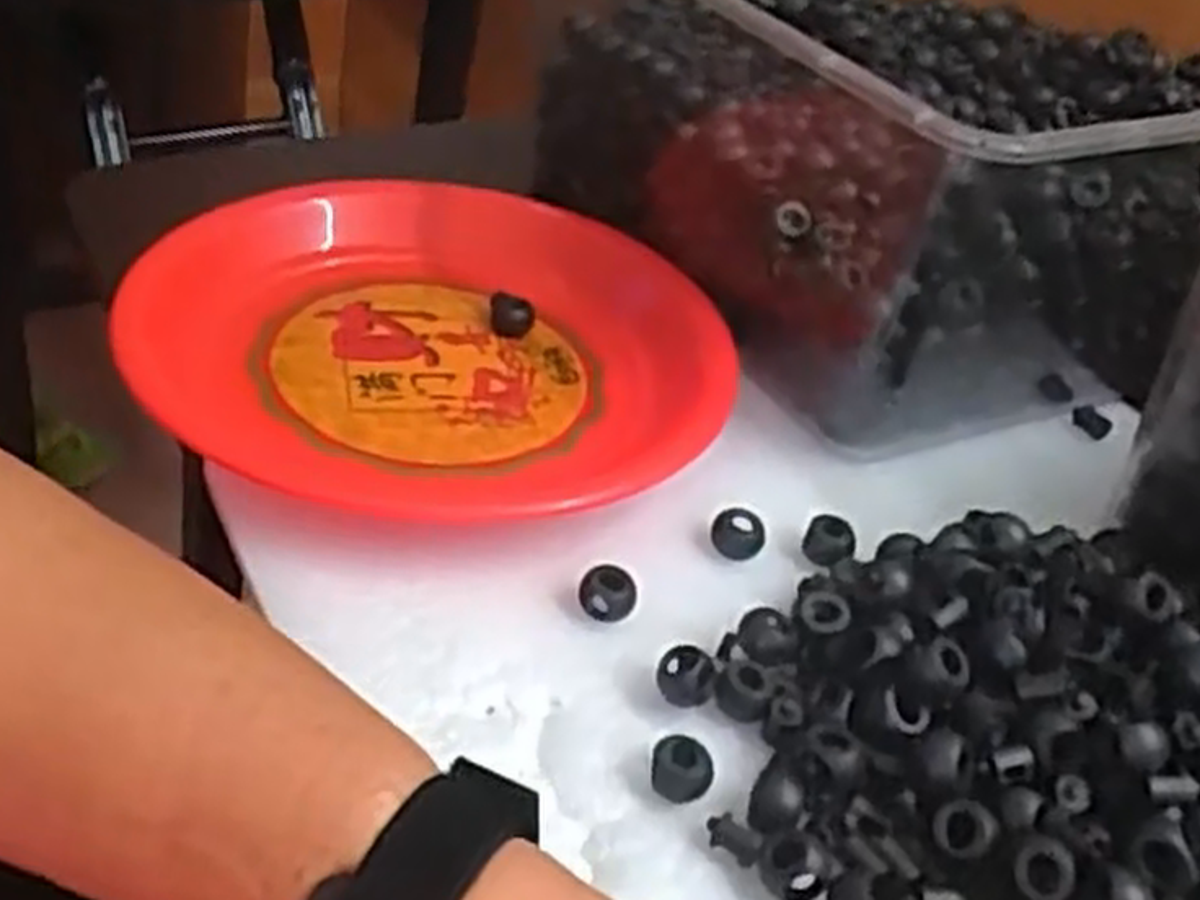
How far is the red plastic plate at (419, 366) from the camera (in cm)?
50.2
